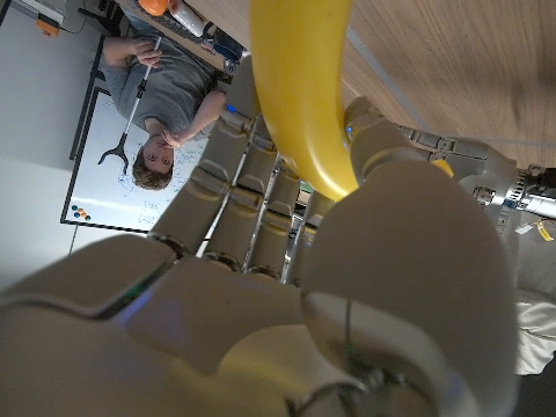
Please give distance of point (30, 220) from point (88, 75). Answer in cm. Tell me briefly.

About 92cm, straight-line.

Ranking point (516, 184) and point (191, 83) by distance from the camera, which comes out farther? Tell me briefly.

That's point (191, 83).

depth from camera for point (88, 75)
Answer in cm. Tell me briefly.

182cm.

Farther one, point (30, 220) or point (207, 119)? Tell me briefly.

Point (30, 220).

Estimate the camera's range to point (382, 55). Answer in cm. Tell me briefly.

It's 39cm away.

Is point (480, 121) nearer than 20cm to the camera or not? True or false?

false

